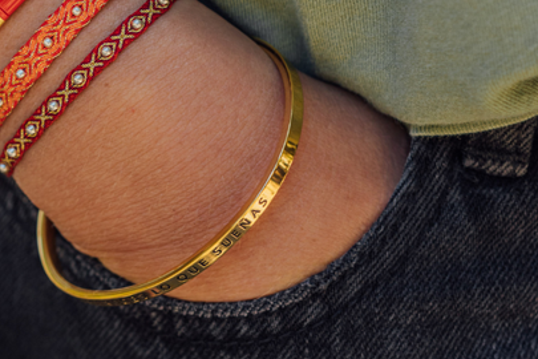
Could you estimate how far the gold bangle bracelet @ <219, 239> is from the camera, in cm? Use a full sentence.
From the lens, the gold bangle bracelet @ <219, 239> is about 30 centimetres away.
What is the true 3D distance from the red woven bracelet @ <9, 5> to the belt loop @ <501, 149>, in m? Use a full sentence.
The segment joining the red woven bracelet @ <9, 5> and the belt loop @ <501, 149> has a length of 0.11 metres.
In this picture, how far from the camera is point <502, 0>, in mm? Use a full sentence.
In camera coordinates, point <502, 0> has a depth of 286 millimetres.
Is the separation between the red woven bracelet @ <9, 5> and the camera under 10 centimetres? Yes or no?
No.
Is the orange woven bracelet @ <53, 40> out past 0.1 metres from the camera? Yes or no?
Yes.
